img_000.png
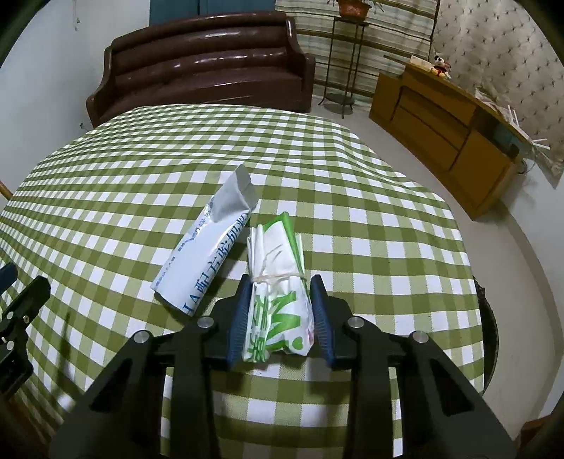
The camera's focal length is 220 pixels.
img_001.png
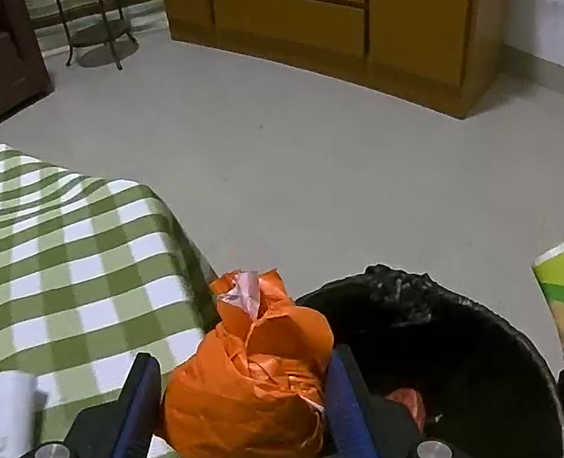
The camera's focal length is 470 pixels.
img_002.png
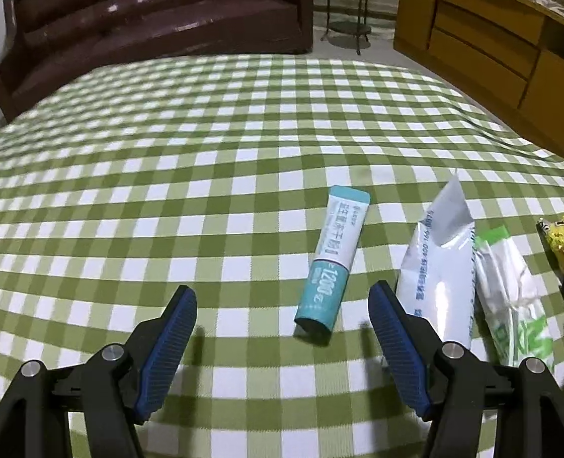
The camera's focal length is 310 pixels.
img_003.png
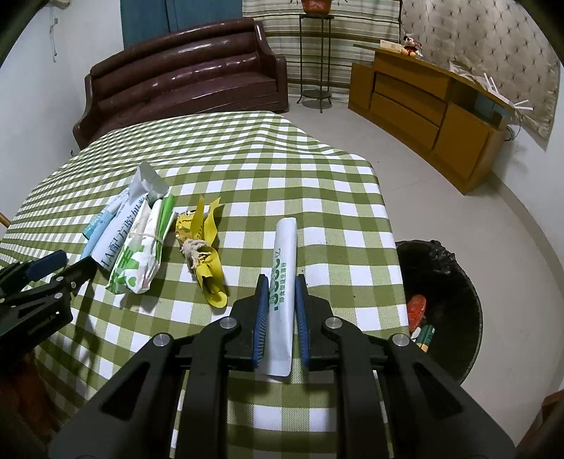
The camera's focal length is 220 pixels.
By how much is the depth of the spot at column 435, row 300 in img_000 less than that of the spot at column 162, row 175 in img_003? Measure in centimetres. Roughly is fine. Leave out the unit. 9
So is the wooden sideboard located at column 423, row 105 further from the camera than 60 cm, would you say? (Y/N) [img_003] Y
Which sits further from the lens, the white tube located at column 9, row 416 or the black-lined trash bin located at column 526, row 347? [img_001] black-lined trash bin
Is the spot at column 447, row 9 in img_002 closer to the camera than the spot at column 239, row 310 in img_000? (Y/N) N
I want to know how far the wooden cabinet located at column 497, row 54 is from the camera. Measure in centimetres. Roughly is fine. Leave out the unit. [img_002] 108
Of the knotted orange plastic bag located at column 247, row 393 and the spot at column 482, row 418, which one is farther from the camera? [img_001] spot at column 482, row 418
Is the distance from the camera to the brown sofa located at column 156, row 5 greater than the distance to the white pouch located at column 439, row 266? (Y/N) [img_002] Y
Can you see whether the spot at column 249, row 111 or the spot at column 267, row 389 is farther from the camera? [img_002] spot at column 249, row 111
